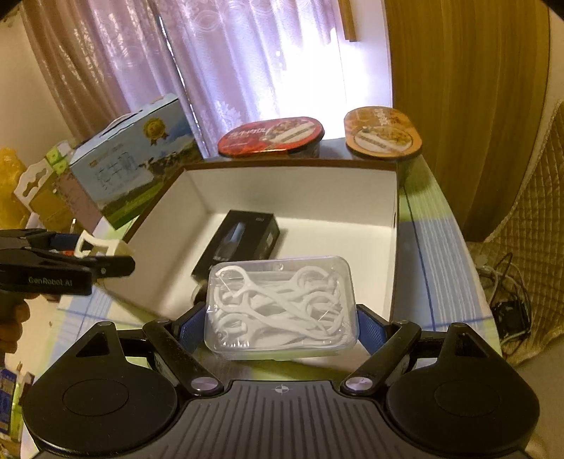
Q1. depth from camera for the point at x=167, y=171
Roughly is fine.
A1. 54 cm

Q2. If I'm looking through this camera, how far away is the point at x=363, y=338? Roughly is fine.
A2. 12 cm

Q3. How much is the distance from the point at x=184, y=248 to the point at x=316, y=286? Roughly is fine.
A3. 36 cm

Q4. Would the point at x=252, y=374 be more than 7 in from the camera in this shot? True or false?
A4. True

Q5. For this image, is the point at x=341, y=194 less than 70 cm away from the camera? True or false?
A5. True

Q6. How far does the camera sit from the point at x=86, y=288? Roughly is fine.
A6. 14 cm

